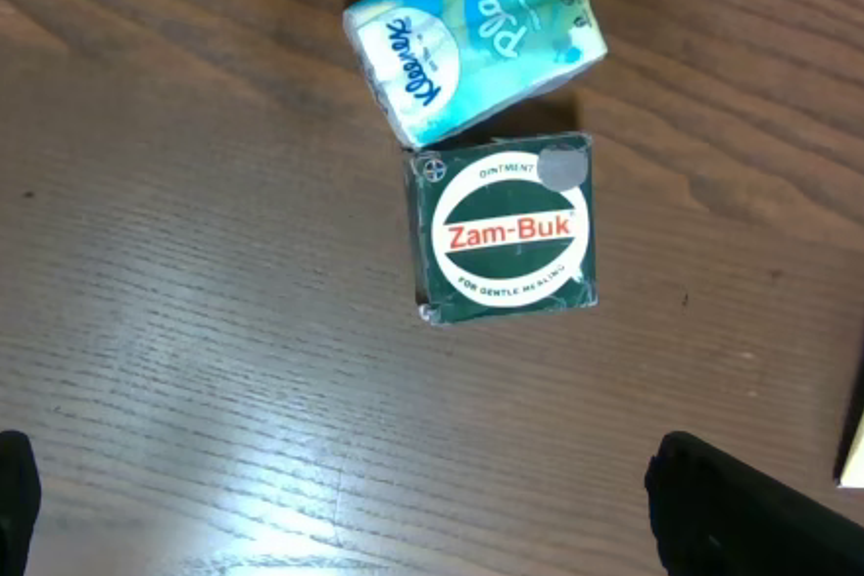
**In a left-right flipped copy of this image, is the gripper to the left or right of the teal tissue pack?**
right

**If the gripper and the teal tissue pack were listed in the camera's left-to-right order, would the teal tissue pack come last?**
yes

